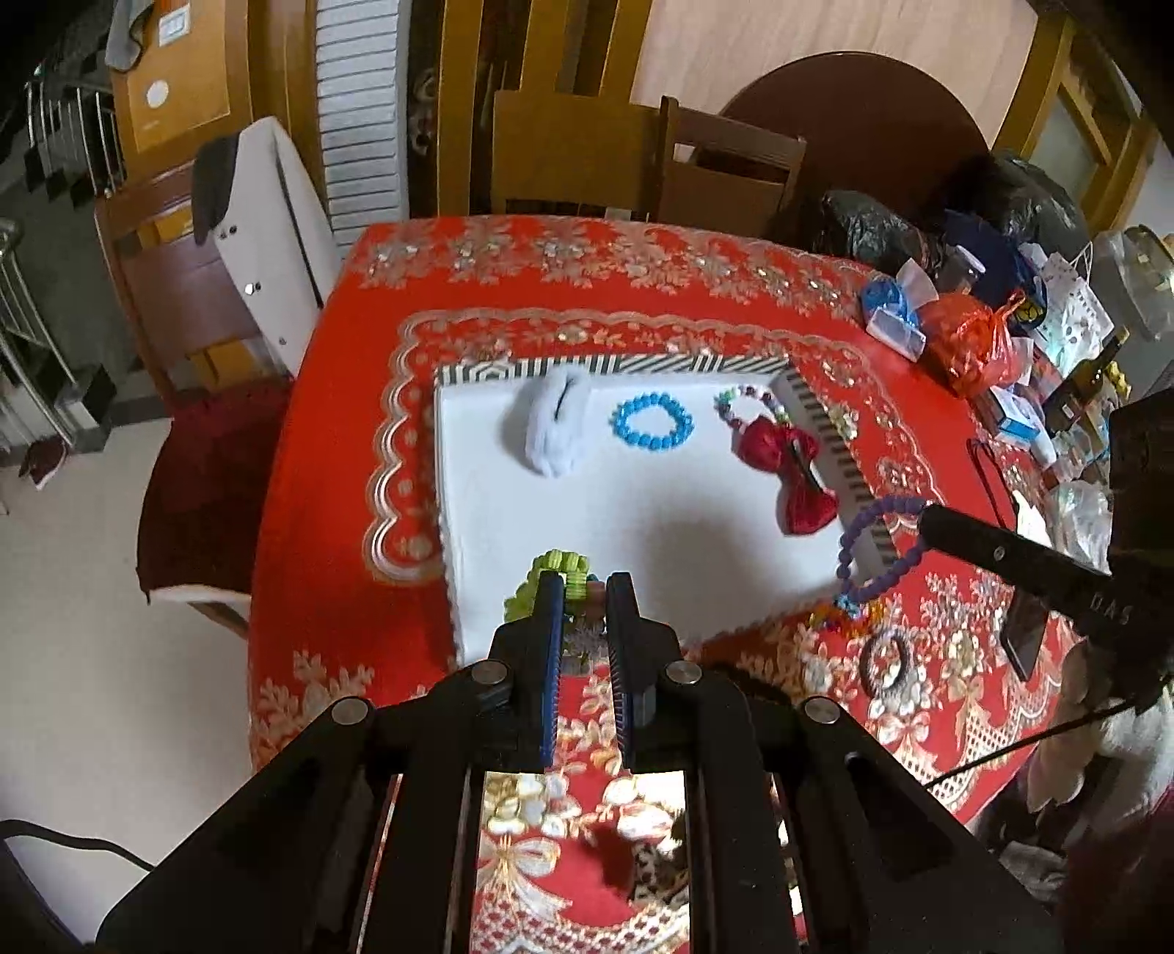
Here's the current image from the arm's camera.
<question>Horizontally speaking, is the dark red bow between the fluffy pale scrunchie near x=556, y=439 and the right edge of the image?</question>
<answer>yes</answer>
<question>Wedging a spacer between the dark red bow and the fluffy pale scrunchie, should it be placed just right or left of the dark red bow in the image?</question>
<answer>left</answer>
